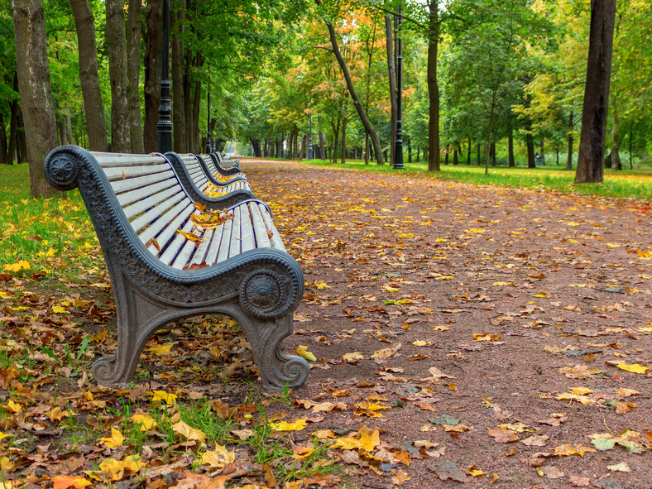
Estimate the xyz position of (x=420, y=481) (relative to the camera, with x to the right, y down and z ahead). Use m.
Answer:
(0.35, 0.88, 2.18)

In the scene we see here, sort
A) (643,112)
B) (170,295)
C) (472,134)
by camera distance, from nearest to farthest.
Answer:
1. (170,295)
2. (643,112)
3. (472,134)

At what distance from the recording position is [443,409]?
276cm

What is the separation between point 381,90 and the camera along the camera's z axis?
33831mm

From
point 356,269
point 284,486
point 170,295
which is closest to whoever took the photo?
point 284,486

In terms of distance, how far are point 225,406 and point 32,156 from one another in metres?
7.19

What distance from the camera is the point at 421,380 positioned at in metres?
3.11

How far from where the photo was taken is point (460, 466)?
228 centimetres

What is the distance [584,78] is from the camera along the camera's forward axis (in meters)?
28.6

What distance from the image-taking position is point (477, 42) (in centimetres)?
1785

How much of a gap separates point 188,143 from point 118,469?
22.7 meters

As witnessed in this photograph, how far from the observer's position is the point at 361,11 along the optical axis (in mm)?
25006

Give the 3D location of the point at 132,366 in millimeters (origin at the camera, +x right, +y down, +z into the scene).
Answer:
(-949, 601, 2804)

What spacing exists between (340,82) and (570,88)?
12.9 metres

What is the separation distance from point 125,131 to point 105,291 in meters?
6.48

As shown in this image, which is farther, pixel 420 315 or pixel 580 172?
pixel 580 172

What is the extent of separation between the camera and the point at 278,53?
79.4 ft

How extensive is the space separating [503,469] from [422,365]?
3.54 ft

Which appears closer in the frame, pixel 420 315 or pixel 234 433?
pixel 234 433

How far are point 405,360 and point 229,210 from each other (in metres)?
2.50

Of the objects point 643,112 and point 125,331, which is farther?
point 643,112

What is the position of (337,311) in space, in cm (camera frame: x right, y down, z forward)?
(8, 50, 435)

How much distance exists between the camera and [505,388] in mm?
2993
